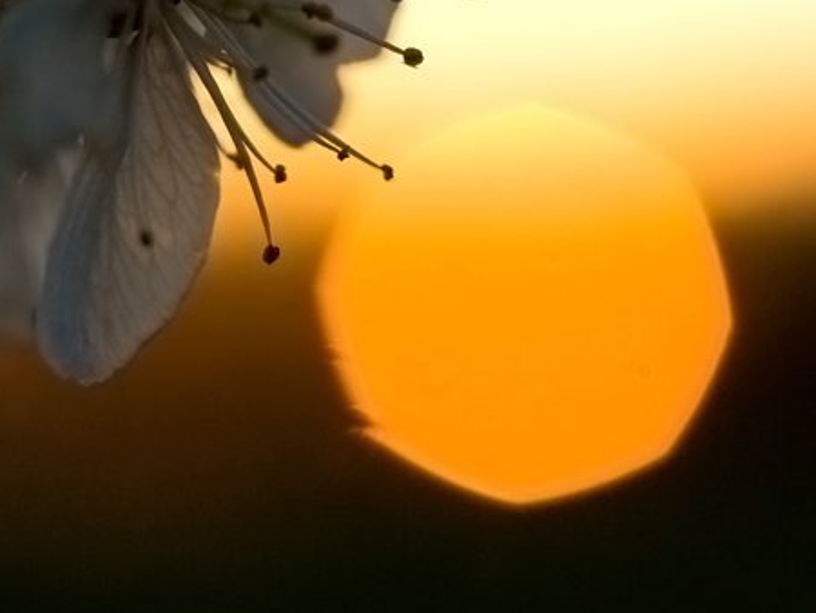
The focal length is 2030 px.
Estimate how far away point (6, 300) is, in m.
0.08
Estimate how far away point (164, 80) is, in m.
0.07
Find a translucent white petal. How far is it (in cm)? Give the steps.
Position in the image: (133, 225)
Edge pixels: (78, 381), (176, 48)
Apparent span = √((176 − 78)² + (381 − 48)²) = 347 px
Real span ≈ 1.2 cm
Depth = focal length × real span / apparent span = 2030 × 1.2 / 347 = 7.0 cm
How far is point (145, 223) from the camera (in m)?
0.07
